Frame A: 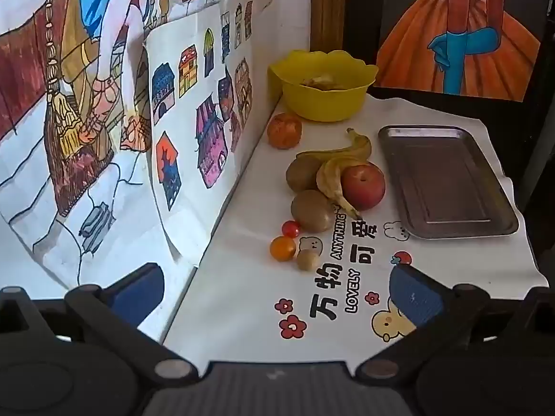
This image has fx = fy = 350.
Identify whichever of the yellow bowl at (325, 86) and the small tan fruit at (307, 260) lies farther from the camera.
the yellow bowl
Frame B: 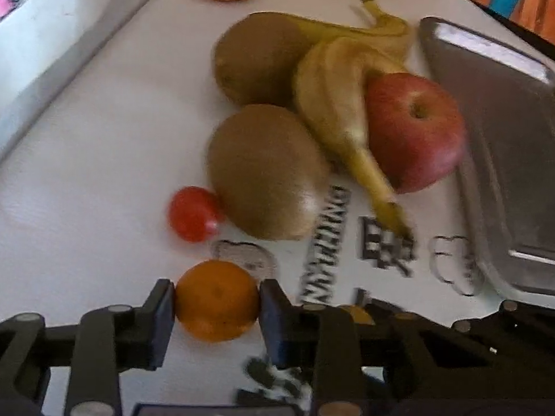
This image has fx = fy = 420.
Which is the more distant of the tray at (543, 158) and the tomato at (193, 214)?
the tray
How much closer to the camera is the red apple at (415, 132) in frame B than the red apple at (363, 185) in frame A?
30cm
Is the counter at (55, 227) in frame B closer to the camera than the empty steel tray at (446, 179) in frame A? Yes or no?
yes
